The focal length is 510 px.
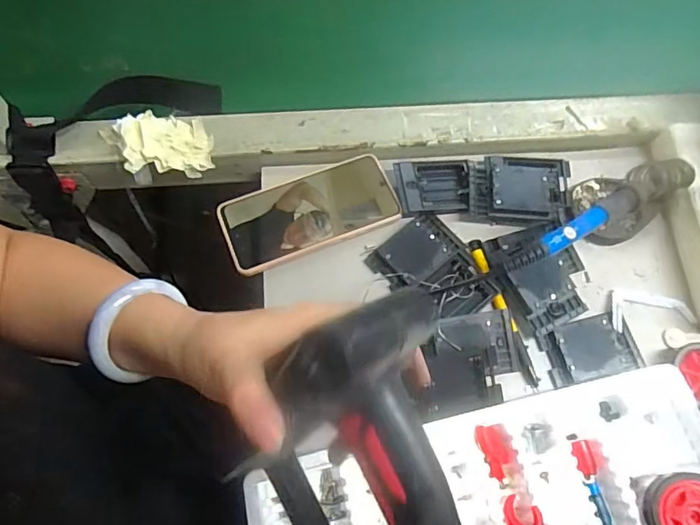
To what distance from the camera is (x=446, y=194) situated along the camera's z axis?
0.495 meters

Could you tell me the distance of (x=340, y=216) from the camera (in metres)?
0.477

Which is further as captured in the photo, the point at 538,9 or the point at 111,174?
the point at 538,9

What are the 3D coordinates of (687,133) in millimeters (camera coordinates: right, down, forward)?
(326, -124, 490)

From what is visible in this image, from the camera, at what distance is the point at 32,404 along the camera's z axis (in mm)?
249

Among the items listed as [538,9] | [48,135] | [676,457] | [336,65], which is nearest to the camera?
[676,457]

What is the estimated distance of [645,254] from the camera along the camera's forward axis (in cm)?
48.7

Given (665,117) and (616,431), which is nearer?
(616,431)

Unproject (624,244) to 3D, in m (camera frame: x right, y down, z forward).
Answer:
(0.265, -0.018, 0.488)

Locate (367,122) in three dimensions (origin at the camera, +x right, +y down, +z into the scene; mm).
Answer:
(17, -141, 510)

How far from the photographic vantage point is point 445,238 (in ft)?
1.565

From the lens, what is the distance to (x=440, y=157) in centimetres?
51.3

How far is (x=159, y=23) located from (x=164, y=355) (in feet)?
2.442

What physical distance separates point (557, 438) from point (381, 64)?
27.38 inches

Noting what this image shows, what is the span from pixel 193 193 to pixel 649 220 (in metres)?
0.563

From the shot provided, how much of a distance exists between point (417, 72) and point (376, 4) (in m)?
0.136

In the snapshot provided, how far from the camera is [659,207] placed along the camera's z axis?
1.585 feet

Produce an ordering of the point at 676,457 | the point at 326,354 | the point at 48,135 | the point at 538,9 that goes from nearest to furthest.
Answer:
the point at 326,354 → the point at 676,457 → the point at 48,135 → the point at 538,9

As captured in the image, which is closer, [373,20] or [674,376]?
[674,376]

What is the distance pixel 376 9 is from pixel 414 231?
0.510m

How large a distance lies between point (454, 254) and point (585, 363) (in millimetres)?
144

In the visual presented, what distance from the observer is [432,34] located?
0.842 metres

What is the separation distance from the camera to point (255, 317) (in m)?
0.289
